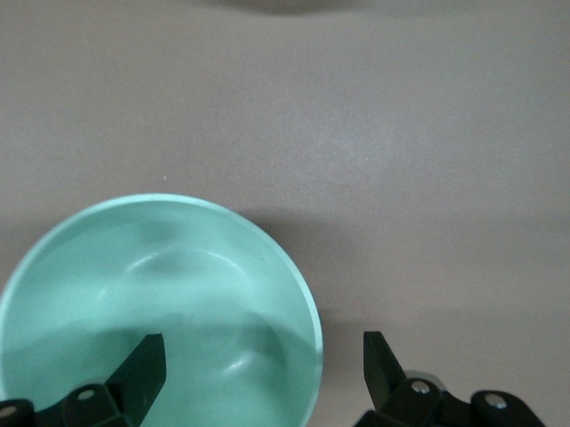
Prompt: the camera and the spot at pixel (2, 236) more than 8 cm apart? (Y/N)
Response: Y

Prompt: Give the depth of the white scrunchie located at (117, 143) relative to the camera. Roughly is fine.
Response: I can't find the white scrunchie in this picture.

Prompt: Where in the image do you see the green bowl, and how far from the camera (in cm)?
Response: (160, 294), 19 cm

